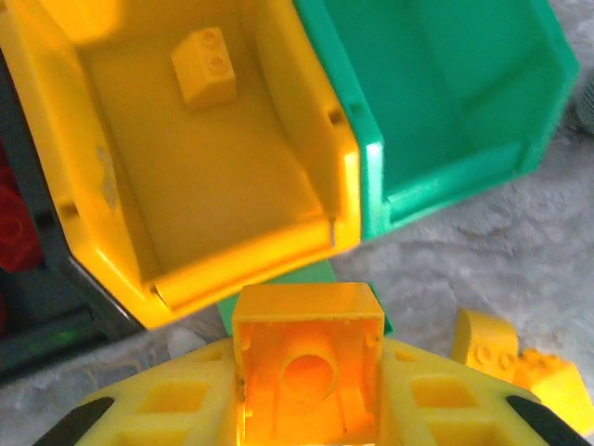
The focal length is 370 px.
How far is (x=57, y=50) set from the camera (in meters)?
0.177

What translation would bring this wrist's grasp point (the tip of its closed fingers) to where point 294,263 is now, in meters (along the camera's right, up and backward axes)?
(-0.005, 0.014, -0.100)

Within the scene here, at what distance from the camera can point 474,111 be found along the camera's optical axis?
0.236 meters

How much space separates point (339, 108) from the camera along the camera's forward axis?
0.518 ft

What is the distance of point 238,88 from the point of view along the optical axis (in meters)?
0.231

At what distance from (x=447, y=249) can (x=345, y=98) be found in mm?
135

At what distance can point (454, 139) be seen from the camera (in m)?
0.247

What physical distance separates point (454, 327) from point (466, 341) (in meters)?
0.016

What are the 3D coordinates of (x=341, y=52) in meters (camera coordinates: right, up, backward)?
(0.017, 0.075, -0.160)

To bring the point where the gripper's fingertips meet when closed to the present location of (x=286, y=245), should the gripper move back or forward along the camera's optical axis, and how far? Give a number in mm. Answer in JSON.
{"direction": "forward", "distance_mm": 93}

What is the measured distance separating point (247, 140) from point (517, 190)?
0.617 feet

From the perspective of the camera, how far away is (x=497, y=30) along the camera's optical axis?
19.9 cm

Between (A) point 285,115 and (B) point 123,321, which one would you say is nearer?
(B) point 123,321

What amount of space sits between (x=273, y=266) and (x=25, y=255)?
5.11 inches

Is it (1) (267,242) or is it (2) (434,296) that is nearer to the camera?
(1) (267,242)

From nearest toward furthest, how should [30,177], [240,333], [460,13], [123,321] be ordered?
[240,333] < [30,177] < [123,321] < [460,13]

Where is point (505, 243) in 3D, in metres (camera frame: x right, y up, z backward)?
(0.139, -0.014, -0.246)

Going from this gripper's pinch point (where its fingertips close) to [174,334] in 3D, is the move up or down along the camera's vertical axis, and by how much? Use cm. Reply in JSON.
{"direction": "down", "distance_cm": 3.1}

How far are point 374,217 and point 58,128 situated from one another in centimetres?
14.6

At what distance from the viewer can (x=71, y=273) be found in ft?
0.472

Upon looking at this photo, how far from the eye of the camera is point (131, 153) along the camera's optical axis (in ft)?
0.714

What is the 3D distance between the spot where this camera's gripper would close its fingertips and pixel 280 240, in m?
0.095

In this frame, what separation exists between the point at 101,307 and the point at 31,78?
0.323ft

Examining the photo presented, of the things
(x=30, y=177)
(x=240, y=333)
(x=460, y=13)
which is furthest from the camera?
(x=460, y=13)

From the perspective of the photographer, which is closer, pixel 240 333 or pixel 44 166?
pixel 240 333

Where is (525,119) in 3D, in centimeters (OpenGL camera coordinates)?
(12.6, 5.9, -20.3)

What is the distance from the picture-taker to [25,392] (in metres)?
0.201
